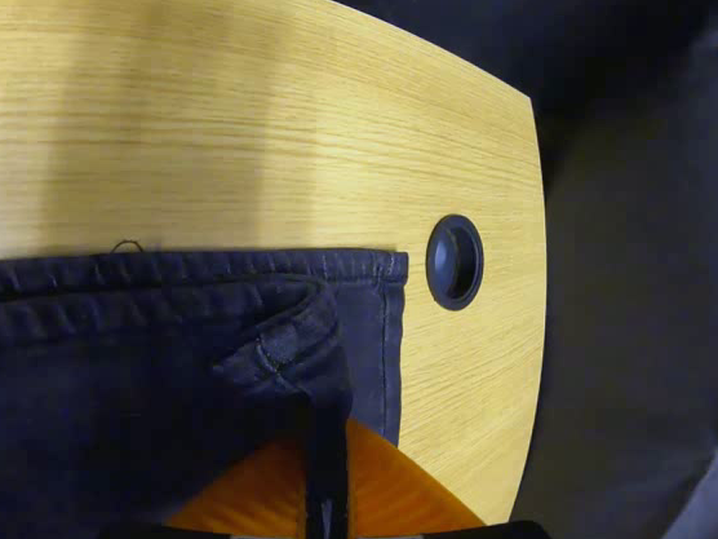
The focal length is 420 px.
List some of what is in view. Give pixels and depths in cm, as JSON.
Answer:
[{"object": "light wooden table", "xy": [92, 111], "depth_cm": 10.4}, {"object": "cuffs", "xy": [286, 338], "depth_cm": 14.3}]

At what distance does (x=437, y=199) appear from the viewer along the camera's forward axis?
0.745 feet

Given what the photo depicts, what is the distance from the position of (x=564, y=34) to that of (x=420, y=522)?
0.39 m

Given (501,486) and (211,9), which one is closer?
(211,9)

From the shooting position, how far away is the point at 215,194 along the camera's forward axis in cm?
13.7

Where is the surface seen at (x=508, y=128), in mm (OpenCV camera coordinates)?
(120, -126, 297)

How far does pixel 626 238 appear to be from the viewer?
0.27 meters

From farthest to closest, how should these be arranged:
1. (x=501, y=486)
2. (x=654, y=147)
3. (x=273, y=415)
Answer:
(x=501, y=486)
(x=654, y=147)
(x=273, y=415)

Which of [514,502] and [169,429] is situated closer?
[169,429]

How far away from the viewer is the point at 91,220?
0.11 meters

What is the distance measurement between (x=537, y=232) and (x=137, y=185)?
312mm

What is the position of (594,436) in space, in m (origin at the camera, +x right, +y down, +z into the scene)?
(0.203, 0.162, 0.286)

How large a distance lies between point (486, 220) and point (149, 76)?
22.1 centimetres

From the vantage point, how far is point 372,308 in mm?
183

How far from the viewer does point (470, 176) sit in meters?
0.25

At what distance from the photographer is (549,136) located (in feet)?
1.05

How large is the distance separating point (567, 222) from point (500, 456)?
9.14 inches

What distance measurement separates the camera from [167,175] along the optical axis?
0.409ft
